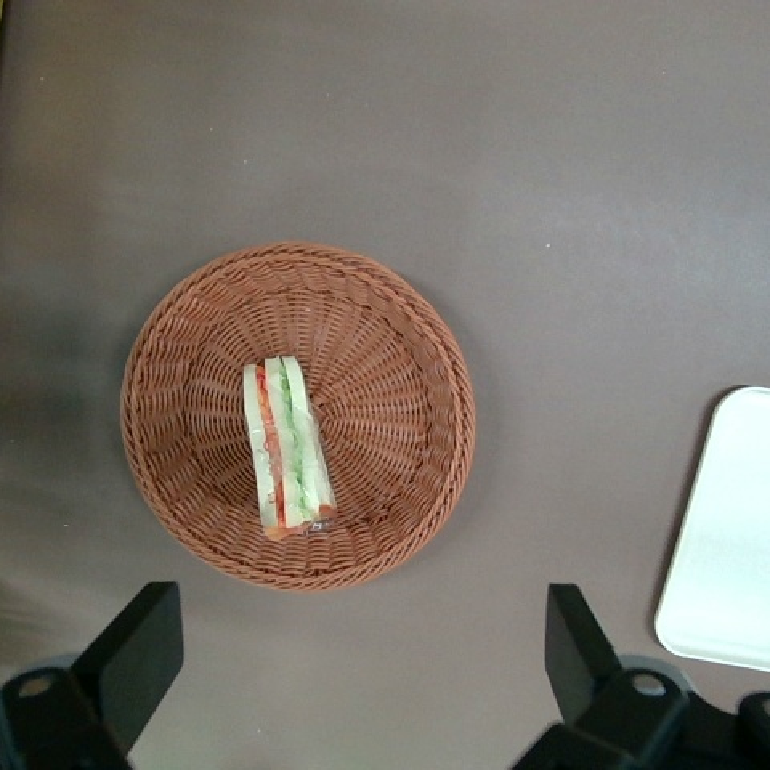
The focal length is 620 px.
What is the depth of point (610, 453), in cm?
56.3
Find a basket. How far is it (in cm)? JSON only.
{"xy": [170, 369], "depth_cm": 53.0}
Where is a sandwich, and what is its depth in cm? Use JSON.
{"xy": [287, 446], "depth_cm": 47.9}
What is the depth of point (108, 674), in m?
0.112
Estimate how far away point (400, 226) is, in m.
0.532
